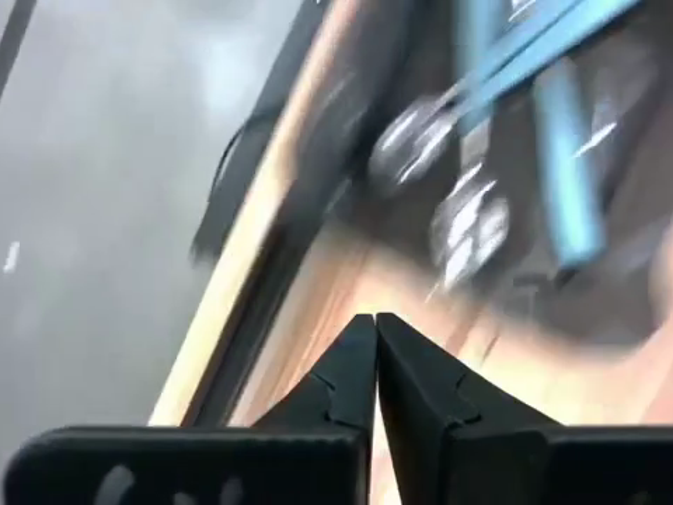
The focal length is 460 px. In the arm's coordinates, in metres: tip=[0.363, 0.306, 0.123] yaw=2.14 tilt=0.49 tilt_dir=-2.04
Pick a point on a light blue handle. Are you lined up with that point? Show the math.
Light blue handle: pixel (562, 131)
Spot straight below the gripper: (423, 309)
Error right in the picture ~ 0.065 m
Error up in the picture ~ 0.079 m
Picture right, in the arm's axes = (cos(yaw), sin(yaw)) = (cos(2.14), sin(2.14)) = (-0.539, 0.842)
Picture up, in the arm's axes = (-sin(yaw), cos(yaw)) = (-0.842, -0.539)
Move = error right * picture right + error up * picture up = 0.065 * (-0.539, 0.842) + 0.079 * (-0.842, -0.539) = (-0.102, 0.012) m
Target = tip + move = (0.363, 0.306) + (-0.102, 0.012) = (0.261, 0.318) m
Distance to move = sqrt((-0.102)**2 + 0.012**2) = 0.103 m
Lined up (within 0.02 m)? 0.103 >= 0.02, so no
